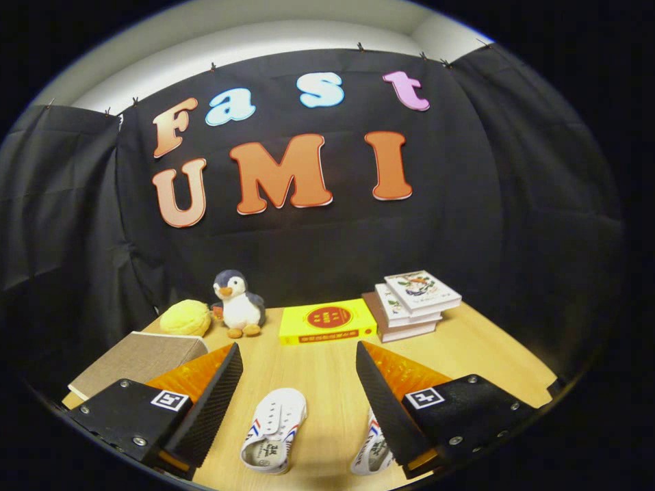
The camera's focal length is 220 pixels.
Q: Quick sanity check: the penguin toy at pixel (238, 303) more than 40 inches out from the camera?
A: No.
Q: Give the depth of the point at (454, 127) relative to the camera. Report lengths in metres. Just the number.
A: 0.73
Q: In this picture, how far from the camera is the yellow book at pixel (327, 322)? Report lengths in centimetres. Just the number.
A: 55
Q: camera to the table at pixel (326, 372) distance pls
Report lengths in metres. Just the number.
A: 0.40
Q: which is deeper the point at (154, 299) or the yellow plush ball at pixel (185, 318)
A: point at (154, 299)
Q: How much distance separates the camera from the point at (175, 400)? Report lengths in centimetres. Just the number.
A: 5
